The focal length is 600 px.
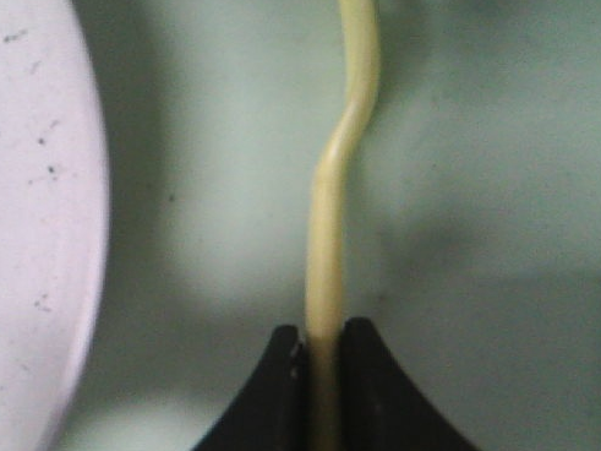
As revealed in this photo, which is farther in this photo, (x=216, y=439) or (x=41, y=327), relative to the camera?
(x=41, y=327)

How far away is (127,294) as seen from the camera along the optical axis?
0.133 m

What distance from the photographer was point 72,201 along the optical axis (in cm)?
12.9

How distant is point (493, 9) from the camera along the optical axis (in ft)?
0.411

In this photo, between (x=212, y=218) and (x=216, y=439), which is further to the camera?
(x=212, y=218)

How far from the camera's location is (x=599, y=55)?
124mm

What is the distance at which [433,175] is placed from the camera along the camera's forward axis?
12.8 centimetres

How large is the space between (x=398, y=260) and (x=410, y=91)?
3.6 centimetres

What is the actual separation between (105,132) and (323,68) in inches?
1.92

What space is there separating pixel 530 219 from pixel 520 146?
0.051 feet

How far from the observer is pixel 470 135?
0.416ft

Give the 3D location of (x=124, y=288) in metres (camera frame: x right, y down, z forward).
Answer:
(-0.038, 0.014, 0.133)

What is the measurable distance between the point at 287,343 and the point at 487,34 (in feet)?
0.251

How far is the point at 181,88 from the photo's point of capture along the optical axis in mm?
130

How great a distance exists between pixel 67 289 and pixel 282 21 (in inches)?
2.84

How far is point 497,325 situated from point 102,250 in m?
0.084

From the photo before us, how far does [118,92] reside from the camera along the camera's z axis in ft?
0.431

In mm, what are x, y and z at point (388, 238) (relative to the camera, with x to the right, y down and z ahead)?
(19, 3, 129)

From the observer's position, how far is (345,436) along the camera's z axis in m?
0.078

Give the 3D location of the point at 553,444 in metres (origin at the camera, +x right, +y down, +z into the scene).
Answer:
(0.054, 0.046, 0.128)

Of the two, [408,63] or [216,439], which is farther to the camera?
[408,63]
